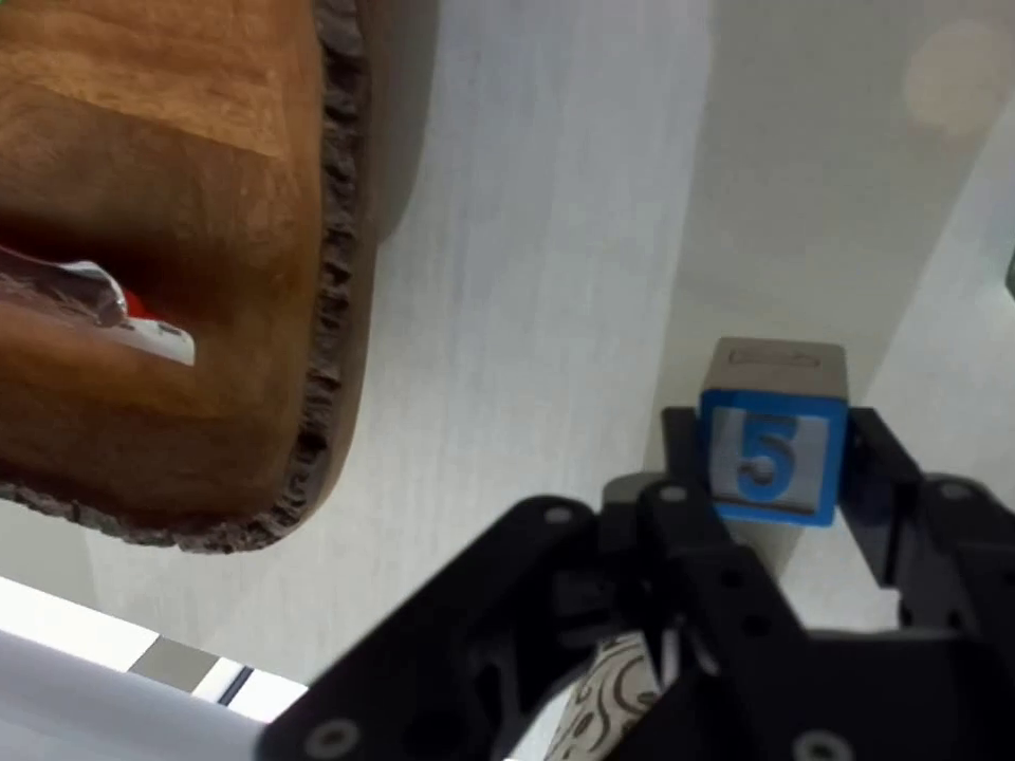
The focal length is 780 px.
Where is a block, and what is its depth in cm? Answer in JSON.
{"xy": [772, 400], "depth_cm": 15.3}
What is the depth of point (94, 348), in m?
0.279
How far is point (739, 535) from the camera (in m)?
0.297
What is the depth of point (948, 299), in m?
0.241
